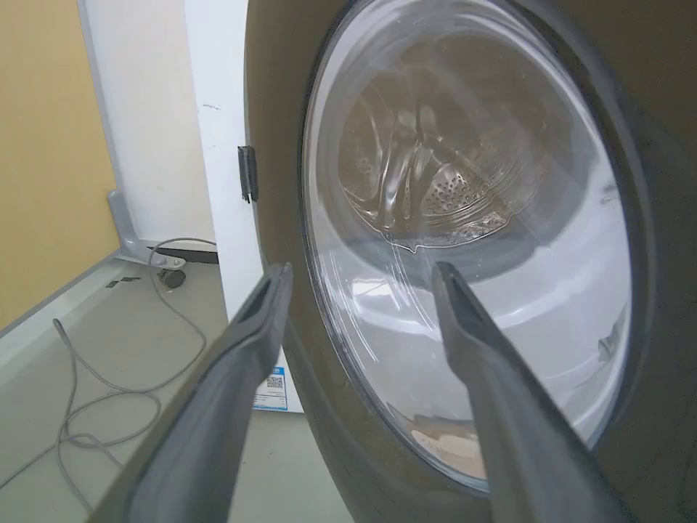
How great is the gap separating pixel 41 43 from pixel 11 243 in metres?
0.426

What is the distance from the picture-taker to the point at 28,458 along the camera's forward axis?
1.998 feet

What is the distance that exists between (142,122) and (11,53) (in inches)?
11.55

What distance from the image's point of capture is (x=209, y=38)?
0.369 meters

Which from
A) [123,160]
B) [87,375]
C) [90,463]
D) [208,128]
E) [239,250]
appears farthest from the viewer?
[123,160]

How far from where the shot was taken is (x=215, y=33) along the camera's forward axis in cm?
36.6

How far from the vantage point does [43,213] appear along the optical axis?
819mm

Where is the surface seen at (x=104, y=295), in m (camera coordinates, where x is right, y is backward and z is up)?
(-0.685, -1.020, -0.095)

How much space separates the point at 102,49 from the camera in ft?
2.783

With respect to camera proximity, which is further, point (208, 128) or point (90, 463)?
point (90, 463)

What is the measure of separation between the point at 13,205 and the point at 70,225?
0.499 feet

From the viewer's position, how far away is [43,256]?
2.751 feet

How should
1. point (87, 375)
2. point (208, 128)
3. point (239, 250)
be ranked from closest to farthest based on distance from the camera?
1. point (208, 128)
2. point (239, 250)
3. point (87, 375)

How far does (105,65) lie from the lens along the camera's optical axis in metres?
0.868

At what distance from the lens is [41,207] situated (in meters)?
0.807

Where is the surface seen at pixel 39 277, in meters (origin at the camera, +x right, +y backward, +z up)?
(-0.717, -0.834, -0.038)

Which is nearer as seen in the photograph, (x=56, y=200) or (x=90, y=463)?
(x=90, y=463)

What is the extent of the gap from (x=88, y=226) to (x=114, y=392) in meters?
0.464

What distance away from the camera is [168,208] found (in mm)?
1064

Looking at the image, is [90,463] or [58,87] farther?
[58,87]

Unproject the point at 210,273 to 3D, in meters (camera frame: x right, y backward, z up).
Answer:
(-0.420, -1.104, -0.036)

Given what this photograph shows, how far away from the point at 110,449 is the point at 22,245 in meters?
0.496

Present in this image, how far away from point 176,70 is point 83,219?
44.8 centimetres
